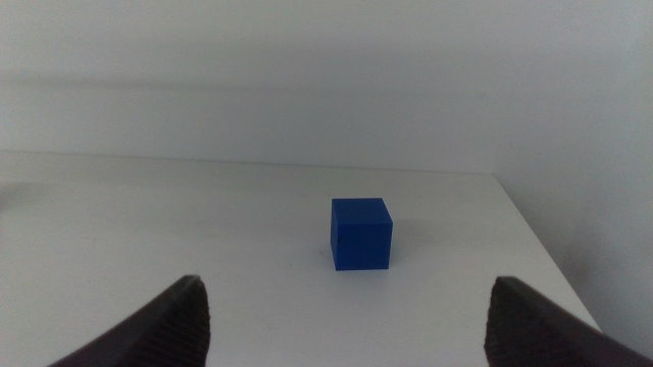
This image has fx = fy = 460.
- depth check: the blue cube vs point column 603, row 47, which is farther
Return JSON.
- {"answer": "point column 603, row 47"}
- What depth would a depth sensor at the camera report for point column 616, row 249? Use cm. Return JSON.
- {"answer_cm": 57.3}
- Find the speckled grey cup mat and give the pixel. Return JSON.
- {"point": null}
